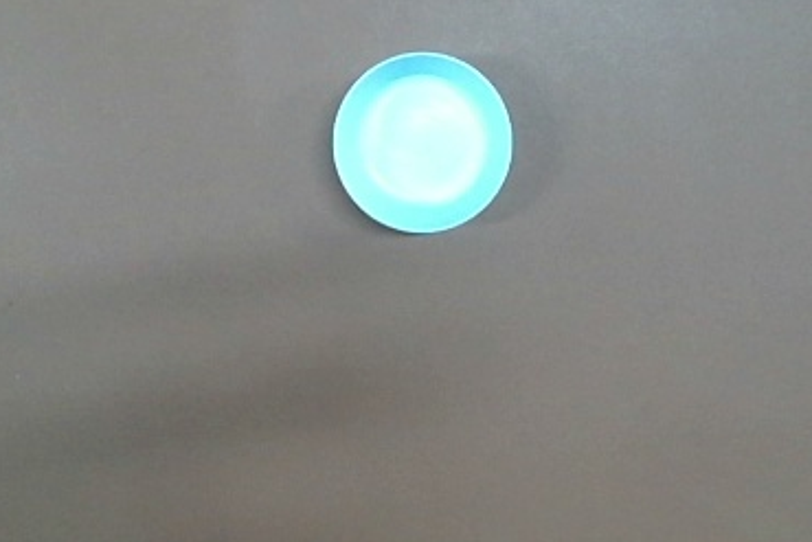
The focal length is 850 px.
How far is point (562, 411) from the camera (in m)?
0.640
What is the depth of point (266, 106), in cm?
60.8
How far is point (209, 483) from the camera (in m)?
0.663
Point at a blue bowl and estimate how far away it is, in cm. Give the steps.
Position in the image: (422, 132)
Edges: (334, 142), (512, 142)
Size in pixels = 512 − 334 = 178 px
Physical size ≈ 12.3 cm
Distance from the camera = focal length × physical size / size in pixels = 850 × 12.3 / 178 = 58.7 cm
